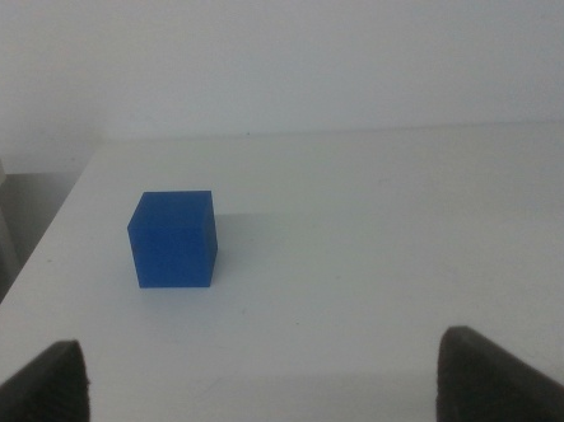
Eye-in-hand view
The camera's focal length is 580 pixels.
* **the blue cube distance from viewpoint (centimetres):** 36
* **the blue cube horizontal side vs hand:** left
